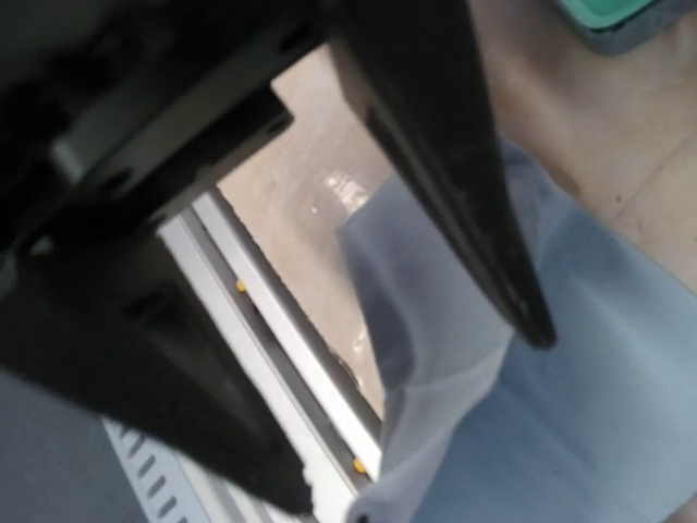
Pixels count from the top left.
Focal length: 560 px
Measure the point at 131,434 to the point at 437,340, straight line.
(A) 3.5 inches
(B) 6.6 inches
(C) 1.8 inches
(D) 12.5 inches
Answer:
(B) 6.6 inches
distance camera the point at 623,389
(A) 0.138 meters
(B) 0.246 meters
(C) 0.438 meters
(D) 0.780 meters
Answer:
(A) 0.138 meters
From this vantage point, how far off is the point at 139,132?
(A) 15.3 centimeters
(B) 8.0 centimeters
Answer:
(B) 8.0 centimeters
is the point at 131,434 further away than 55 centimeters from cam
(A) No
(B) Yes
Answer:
(A) No
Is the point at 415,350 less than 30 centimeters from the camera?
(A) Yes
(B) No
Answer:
(A) Yes
